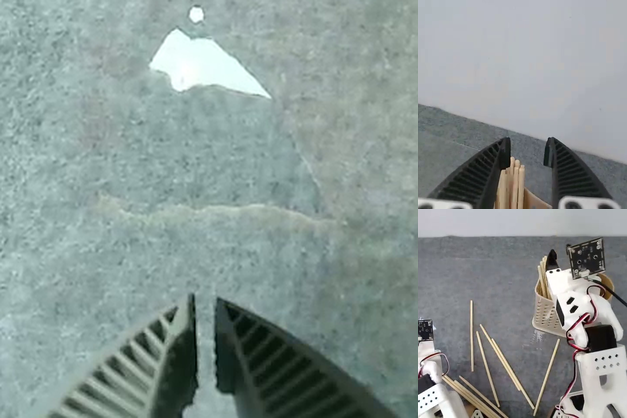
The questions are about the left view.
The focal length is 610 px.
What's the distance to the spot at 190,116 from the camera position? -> 7.5 inches
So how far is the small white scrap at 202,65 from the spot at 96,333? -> 3.5 inches
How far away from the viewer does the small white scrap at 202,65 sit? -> 7.6 inches
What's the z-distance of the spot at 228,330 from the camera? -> 4.7 inches
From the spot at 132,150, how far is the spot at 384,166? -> 3.1 inches
